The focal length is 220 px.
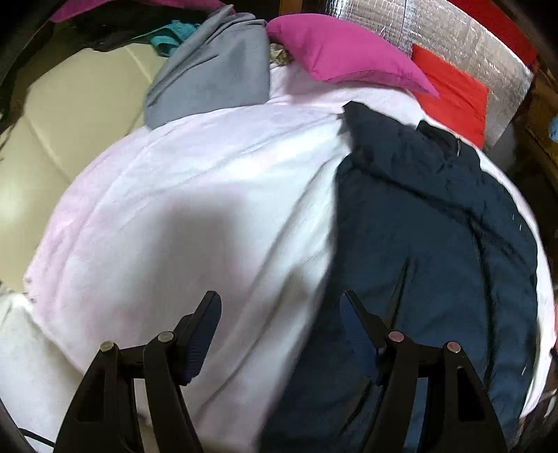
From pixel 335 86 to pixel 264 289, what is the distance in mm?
462

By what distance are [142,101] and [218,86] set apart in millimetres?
153

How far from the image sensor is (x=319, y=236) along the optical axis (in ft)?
0.669

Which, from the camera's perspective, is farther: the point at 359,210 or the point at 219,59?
the point at 219,59

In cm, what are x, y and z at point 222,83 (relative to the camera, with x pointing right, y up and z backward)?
(-10.8, 30.1, -32.3)

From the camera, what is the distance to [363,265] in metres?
0.174

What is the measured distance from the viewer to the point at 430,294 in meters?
0.161

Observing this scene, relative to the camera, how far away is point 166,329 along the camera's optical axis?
14.9 cm

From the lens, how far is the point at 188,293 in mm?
168

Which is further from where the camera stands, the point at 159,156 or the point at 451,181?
the point at 159,156

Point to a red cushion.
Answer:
(453, 94)

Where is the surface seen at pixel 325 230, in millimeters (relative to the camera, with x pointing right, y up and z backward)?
(47, 9, -208)

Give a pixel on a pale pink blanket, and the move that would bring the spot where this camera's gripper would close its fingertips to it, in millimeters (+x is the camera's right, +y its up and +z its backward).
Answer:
[195, 195], offset (-90, 82, -87)

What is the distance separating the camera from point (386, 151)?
229mm

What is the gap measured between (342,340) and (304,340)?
0.030m

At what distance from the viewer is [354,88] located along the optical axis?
1.251 ft

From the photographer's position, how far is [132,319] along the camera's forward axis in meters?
0.149

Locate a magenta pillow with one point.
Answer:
(342, 52)

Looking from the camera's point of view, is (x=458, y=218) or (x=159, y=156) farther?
(x=159, y=156)

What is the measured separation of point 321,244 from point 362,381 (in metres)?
0.128
